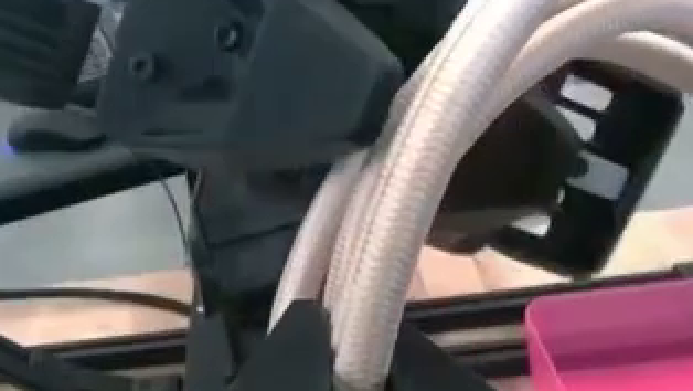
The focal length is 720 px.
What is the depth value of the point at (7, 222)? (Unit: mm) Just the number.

752

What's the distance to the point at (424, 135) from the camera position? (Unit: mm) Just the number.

83

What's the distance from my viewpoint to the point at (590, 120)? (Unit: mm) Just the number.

193

